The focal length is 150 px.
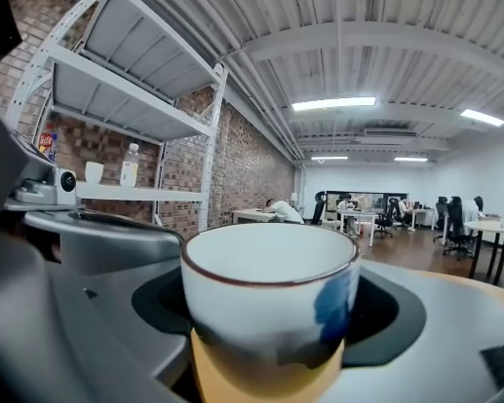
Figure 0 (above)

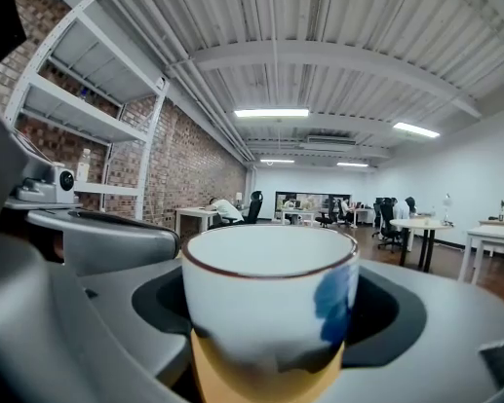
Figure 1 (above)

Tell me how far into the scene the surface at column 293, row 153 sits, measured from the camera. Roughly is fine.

4.4 metres

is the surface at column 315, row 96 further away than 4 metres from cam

no

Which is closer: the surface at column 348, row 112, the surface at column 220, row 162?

the surface at column 348, row 112

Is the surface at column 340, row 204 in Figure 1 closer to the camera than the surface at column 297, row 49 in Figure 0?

no

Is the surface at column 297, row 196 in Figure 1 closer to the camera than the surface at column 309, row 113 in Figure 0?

no

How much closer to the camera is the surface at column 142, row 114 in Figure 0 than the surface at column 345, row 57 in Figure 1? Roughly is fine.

0.3 metres

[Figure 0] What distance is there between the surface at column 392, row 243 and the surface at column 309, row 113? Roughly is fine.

3.3 metres

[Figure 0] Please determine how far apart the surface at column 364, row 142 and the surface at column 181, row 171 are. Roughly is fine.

4.1 metres

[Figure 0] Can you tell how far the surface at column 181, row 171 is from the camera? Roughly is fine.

1.4 metres

